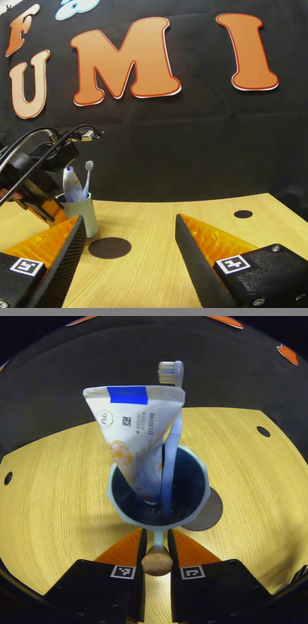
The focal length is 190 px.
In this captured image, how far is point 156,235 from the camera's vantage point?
0.387m

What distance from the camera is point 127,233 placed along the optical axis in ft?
1.317

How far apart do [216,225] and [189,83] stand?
0.416 m

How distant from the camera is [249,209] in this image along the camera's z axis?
0.459 meters

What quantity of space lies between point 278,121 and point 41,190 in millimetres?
592

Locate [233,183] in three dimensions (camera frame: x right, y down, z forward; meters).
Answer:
(0.247, 0.106, 0.545)

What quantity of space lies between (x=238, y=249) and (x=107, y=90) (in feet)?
1.817

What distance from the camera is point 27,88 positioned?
1.983 ft

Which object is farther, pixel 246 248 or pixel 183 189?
pixel 183 189

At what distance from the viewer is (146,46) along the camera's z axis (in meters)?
0.467

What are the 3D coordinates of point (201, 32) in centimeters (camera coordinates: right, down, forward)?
(15.2, -38.6, 42.7)

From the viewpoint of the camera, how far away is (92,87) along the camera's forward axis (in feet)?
1.762

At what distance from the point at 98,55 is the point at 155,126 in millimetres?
313

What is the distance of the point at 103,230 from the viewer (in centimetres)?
40.8

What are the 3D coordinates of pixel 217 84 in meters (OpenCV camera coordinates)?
(0.178, -0.206, 0.466)

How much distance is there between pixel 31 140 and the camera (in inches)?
25.77

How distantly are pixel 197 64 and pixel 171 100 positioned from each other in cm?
13.9

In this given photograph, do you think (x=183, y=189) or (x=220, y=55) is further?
(x=183, y=189)

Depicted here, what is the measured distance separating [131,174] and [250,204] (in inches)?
15.19

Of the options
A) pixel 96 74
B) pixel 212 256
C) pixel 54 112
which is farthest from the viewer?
pixel 54 112

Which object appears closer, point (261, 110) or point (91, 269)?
point (91, 269)

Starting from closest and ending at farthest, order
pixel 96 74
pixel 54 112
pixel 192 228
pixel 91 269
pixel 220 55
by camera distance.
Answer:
pixel 192 228, pixel 91 269, pixel 220 55, pixel 96 74, pixel 54 112

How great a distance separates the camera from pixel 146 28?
17.76 inches
